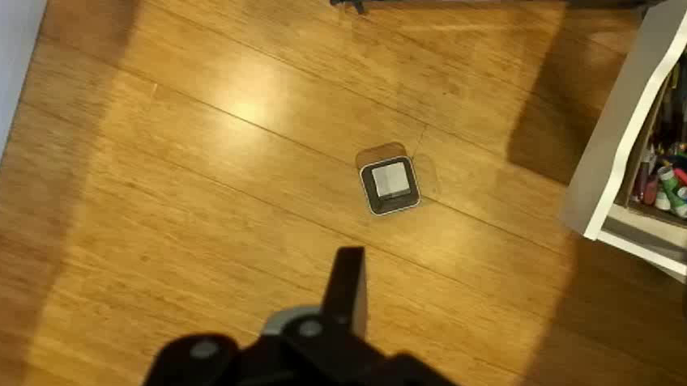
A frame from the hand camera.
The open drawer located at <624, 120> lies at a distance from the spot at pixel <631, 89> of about 0.05 metres.
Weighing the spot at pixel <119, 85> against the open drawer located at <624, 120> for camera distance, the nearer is the open drawer located at <624, 120>.
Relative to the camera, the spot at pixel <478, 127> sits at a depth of 1.17 metres.
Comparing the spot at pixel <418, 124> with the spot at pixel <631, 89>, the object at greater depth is the spot at pixel <418, 124>.
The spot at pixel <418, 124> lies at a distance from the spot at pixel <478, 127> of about 0.12 metres.
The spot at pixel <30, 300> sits 1.32 metres from the camera.
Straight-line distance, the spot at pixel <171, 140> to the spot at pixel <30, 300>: 0.45 metres.
